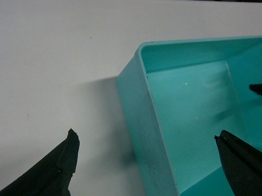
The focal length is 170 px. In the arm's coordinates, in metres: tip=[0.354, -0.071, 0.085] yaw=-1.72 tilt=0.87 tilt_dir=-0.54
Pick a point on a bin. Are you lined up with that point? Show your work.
Bin: pixel (141, 106)
Spot straight below the gripper: (98, 142)
Offset right in the picture ≈ 0.034 m
Offset up in the picture ≈ 0.039 m
Picture right, in the arm's axes = (cos(yaw), sin(yaw)) = (cos(-1.72), sin(-1.72)) = (-0.149, -0.989)
Picture up, in the arm's axes = (-sin(yaw), cos(yaw)) = (0.989, -0.149)
Move = offset right · picture right + offset up · picture up = 0.034 · (-0.149, -0.989) + 0.039 · (0.989, -0.149) = (0.034, -0.039) m
New position = tip + move = (0.354, -0.071) + (0.034, -0.039) = (0.388, -0.110) m
Distance to move = √(0.034² + (-0.039)²) = 0.052 m
Lined up (within 0.02 m)? 0.052 ≥ 0.02, so no
